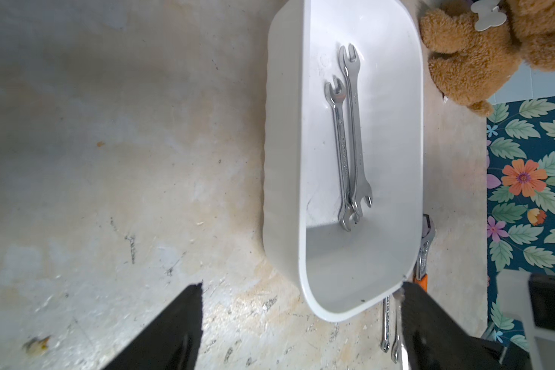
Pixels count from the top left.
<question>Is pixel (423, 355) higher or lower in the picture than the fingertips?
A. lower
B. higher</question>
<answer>A.</answer>
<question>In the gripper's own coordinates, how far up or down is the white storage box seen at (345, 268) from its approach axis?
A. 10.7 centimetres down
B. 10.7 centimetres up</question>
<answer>A.</answer>
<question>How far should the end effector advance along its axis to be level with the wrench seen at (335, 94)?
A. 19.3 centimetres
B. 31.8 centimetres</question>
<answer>A.</answer>
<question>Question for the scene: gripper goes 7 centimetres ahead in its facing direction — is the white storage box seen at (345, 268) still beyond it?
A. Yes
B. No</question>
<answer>A.</answer>
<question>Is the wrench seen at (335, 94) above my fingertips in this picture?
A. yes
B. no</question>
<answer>A.</answer>
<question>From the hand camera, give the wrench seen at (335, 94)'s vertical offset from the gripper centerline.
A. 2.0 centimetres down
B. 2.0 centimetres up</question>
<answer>B.</answer>
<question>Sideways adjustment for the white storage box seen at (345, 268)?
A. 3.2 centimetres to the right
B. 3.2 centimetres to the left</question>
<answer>A.</answer>
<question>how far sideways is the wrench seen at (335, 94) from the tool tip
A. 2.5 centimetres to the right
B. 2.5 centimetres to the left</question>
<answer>A.</answer>
